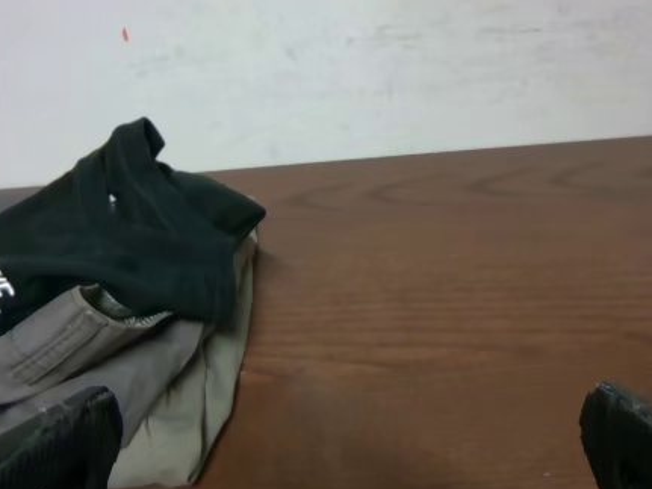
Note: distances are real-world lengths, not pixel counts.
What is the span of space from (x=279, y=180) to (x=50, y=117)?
0.278 m

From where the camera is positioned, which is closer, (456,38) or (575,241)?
(575,241)

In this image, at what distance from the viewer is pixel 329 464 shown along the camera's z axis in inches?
10.67

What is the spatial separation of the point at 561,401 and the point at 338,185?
13.53 inches

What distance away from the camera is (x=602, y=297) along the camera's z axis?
362 millimetres

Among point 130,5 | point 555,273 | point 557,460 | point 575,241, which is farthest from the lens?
point 130,5

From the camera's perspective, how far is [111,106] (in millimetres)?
582

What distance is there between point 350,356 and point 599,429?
255 millimetres

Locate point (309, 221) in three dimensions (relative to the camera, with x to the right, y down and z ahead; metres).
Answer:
(-0.016, -0.023, 0.498)

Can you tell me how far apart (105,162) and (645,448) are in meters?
0.349

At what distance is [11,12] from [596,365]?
64.0cm

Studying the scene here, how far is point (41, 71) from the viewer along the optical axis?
560 mm

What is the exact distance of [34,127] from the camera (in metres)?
0.595

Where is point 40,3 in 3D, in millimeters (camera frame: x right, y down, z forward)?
(-299, -253, 524)

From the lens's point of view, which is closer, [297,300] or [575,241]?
[297,300]

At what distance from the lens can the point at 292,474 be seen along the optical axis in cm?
26.8

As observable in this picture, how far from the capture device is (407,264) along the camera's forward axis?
1.383 feet

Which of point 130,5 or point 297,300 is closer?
point 297,300

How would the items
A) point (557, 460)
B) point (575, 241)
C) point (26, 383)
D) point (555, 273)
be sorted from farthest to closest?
1. point (575, 241)
2. point (555, 273)
3. point (557, 460)
4. point (26, 383)

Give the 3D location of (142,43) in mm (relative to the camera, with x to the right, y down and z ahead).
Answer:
(-200, -221, 544)

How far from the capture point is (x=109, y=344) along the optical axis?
0.796 ft

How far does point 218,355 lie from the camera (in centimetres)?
32.8

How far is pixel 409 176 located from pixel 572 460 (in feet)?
1.210
